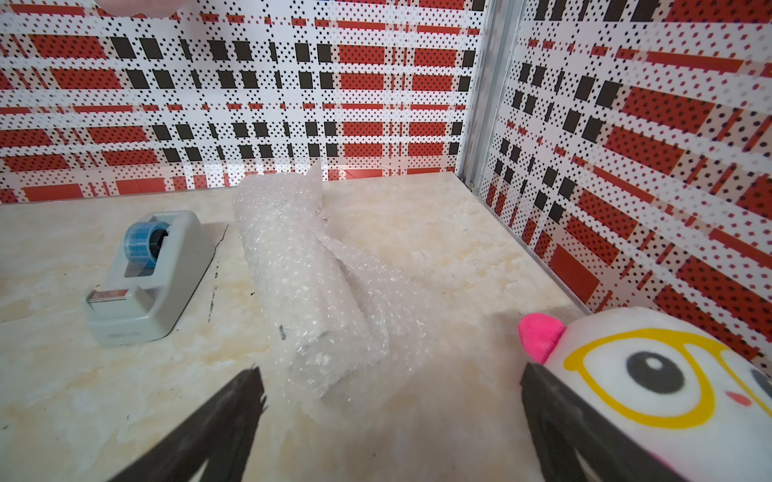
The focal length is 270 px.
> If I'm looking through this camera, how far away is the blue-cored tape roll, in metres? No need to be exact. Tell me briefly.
0.23 m, roughly.
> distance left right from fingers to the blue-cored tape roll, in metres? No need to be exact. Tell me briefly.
0.22 m to the left.
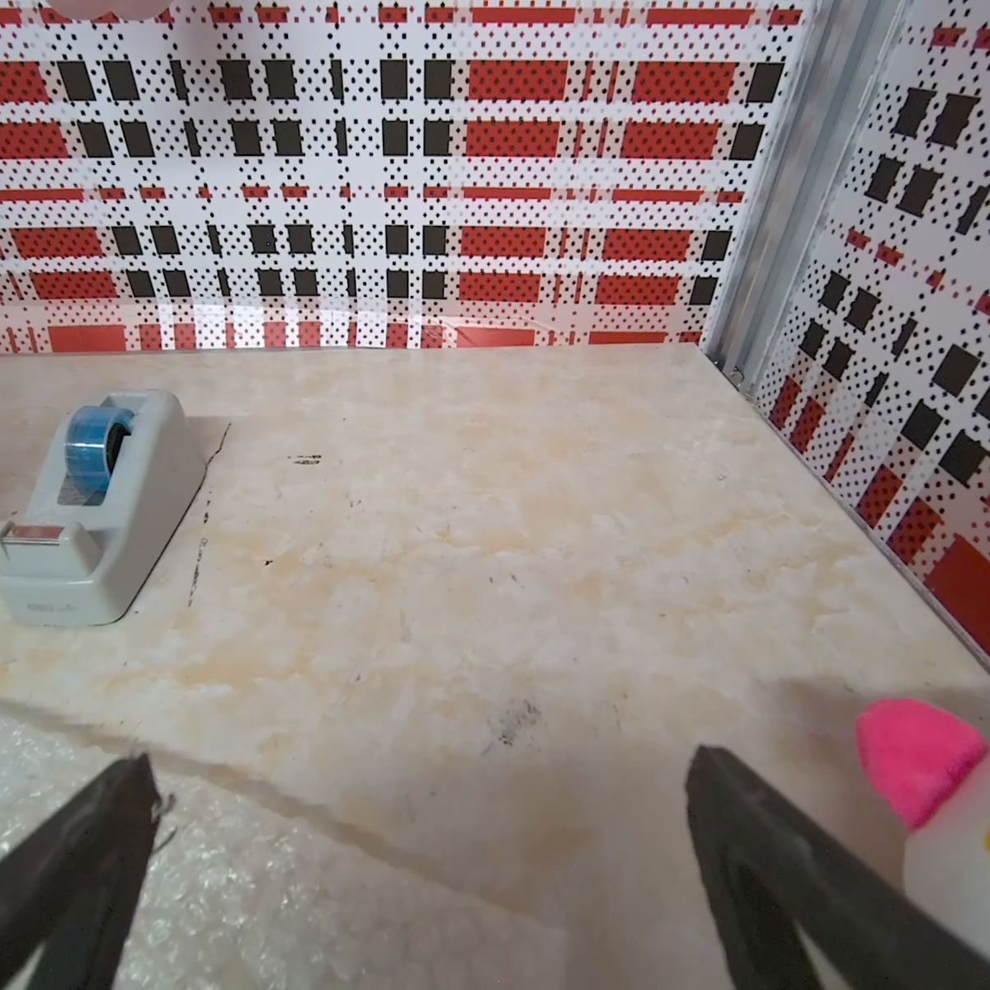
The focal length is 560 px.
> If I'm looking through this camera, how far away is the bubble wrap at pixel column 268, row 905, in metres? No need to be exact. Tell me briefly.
0.17 m, roughly.
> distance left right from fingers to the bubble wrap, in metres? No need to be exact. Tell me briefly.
0.05 m to the left.
